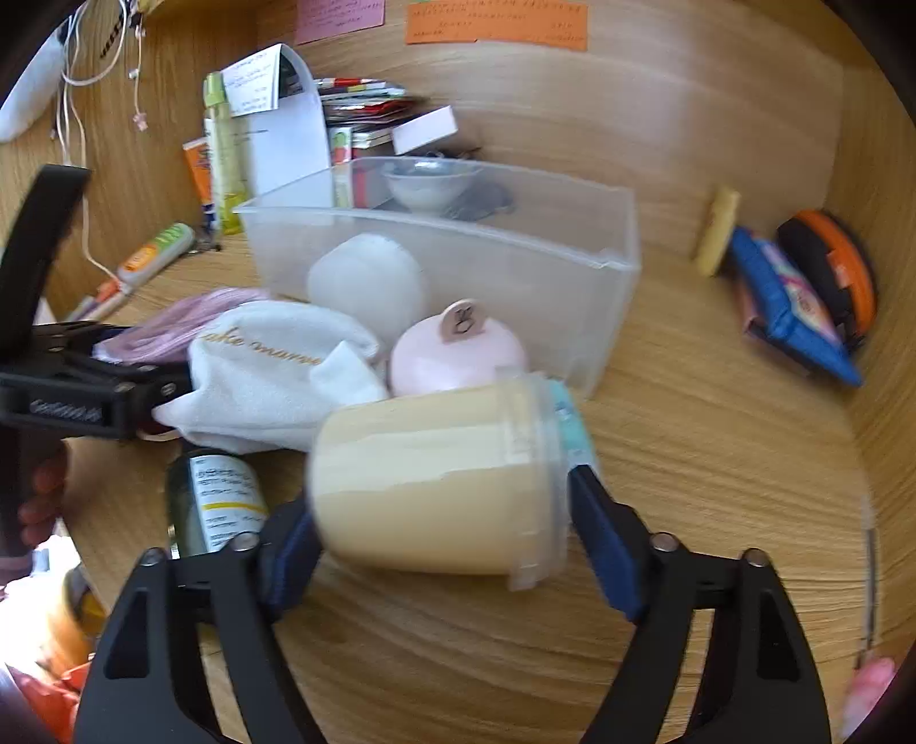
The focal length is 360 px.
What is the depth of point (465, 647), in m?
0.096
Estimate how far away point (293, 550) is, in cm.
7.2
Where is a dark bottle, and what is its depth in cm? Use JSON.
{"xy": [211, 504], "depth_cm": 8.9}
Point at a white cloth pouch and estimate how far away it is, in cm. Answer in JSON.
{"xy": [268, 372], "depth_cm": 12.4}
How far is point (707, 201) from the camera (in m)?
0.281
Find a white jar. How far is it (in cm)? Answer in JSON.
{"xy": [366, 281], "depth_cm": 15.9}
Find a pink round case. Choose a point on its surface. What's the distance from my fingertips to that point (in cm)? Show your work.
Where the fingertips would meet: pixel (454, 478), depth ≈ 12.9 cm
Pink round case: pixel (458, 355), depth ≈ 13.8 cm
Forward = object depth - fingertip depth = 13.8 - 12.9 = 0.9 cm
Right of the fingertips ≈ 0.1 cm
Down from the fingertips ≈ -4.6 cm
Straight-line distance = sqrt(forward^2 + right^2 + down^2) = sqrt(0.9^2 + 0.1^2 + (-4.6)^2) = 4.7 cm
